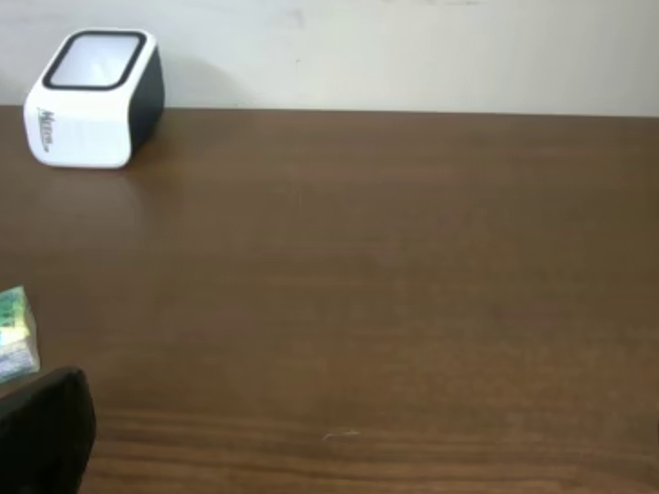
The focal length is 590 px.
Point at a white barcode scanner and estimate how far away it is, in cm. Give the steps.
Position in the image: (95, 102)
Opposite edges: (28, 98), (164, 98)
Size in the image = 164 - 28 = 136 px
True size ≈ 11.9 cm
Distance from the camera = focal length · true size / size in the image = 590 · 11.9 / 136 = 51.6 cm
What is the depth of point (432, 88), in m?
0.623
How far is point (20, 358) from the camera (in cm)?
29.8
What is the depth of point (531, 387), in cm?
31.0
